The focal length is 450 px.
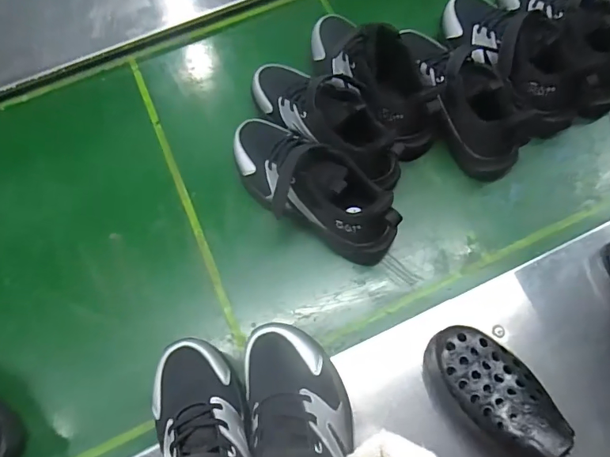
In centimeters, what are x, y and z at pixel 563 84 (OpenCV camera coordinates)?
(32.8, -18.2, 56.7)

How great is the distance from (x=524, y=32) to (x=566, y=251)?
11.25 inches

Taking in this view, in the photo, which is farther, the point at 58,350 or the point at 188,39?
the point at 188,39

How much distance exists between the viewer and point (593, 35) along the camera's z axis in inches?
23.07

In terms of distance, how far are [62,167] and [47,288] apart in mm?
179

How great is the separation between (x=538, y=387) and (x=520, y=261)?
6.94 inches

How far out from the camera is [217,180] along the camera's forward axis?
64.7cm

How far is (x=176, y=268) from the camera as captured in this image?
1.923ft

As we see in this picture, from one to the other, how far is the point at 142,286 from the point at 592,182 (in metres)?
0.616

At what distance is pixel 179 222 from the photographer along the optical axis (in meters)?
0.613

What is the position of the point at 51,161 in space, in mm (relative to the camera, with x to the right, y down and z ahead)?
(-364, -96, 658)

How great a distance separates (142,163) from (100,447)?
1.219 ft

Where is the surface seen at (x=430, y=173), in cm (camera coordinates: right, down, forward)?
(17.6, -7.7, 62.8)

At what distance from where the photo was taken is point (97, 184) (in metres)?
0.643

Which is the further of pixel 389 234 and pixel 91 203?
pixel 91 203

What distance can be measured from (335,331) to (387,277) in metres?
0.096

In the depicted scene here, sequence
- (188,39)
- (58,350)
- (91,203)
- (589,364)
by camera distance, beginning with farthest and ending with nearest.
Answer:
(188,39) > (91,203) > (58,350) > (589,364)

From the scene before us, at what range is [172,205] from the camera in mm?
624

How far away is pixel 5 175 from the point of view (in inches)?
25.78

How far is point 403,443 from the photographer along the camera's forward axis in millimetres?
400

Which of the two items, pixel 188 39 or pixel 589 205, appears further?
pixel 188 39

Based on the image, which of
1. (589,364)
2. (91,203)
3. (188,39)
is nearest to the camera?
(589,364)

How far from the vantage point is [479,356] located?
17.51 inches
